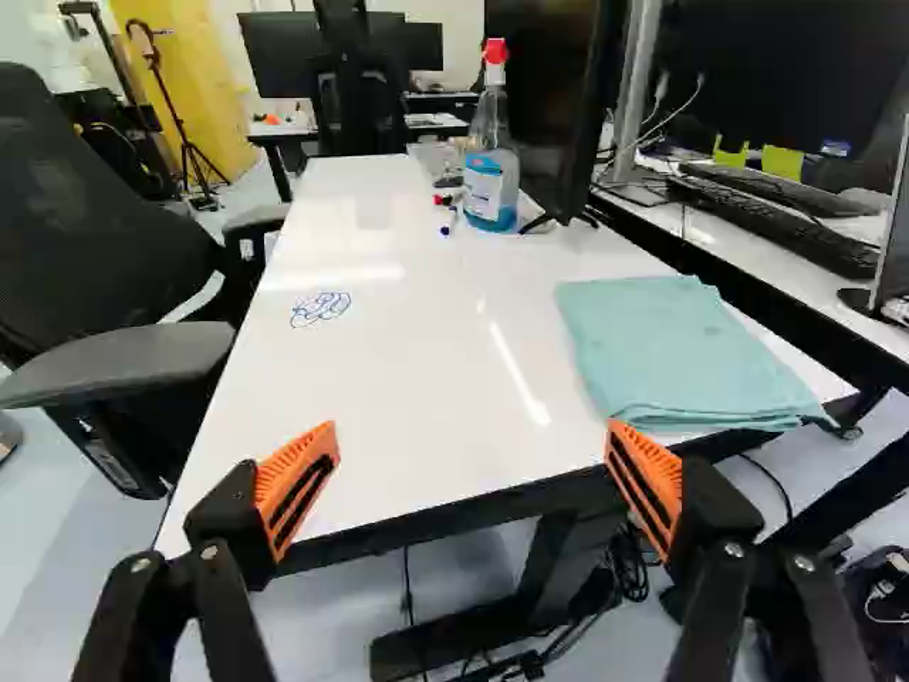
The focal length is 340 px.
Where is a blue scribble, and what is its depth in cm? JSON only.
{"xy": [320, 307], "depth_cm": 42.9}
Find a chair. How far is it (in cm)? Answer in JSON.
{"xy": [114, 350], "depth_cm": 35.5}
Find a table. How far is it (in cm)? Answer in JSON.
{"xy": [414, 371], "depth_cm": 33.8}
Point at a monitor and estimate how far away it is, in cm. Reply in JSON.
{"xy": [556, 85], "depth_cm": 49.2}
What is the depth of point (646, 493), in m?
0.14
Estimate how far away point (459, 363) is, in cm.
34.8
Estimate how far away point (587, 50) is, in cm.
41.4
